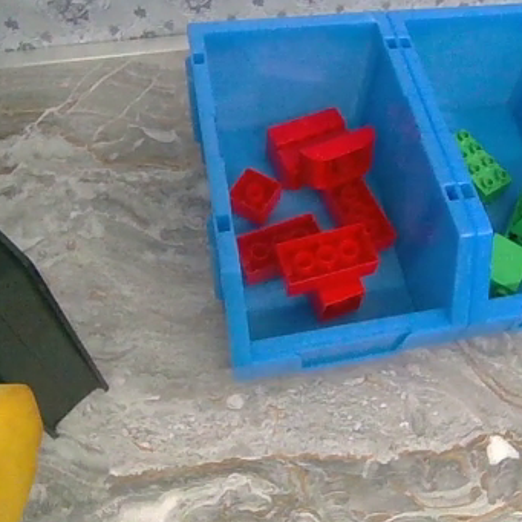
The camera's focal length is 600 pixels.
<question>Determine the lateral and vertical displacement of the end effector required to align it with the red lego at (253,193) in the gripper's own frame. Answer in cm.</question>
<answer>6.1 cm to the left, 13.2 cm down</answer>
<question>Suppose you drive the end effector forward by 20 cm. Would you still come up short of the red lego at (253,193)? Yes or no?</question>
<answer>yes</answer>
